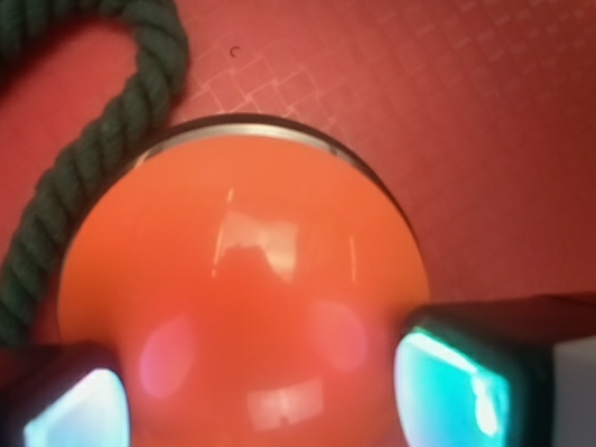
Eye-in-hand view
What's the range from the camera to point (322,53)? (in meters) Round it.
About 0.10 m.

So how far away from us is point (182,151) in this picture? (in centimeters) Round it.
About 6 cm.

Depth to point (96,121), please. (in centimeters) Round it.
About 8 cm.

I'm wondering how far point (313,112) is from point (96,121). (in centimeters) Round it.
About 5 cm.

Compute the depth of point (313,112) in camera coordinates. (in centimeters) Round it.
About 10 cm.

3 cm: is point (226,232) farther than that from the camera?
Yes.

